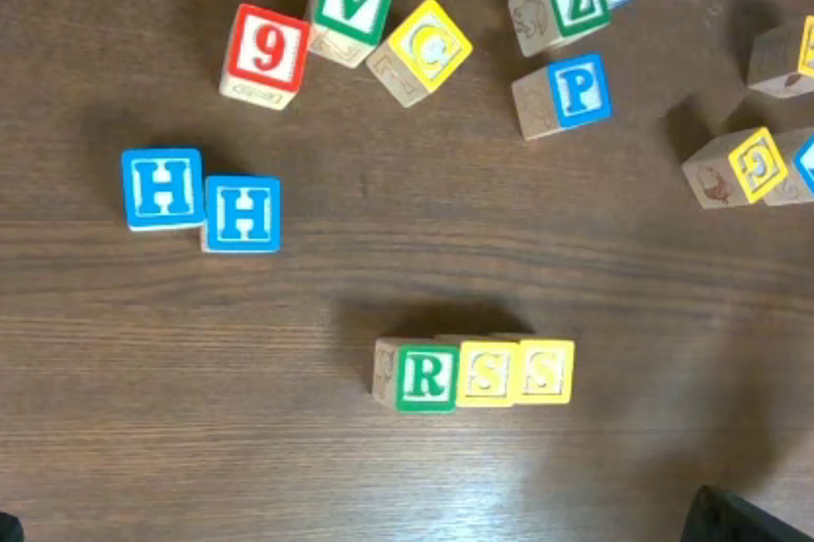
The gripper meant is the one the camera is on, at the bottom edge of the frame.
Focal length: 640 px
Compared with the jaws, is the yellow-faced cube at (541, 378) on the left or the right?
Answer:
Looks like right.
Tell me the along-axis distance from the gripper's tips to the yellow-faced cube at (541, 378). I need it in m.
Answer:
Close to 0.190 m.
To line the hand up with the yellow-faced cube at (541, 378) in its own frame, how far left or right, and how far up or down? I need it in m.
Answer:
Move 0.101 m right and 0.090 m down.
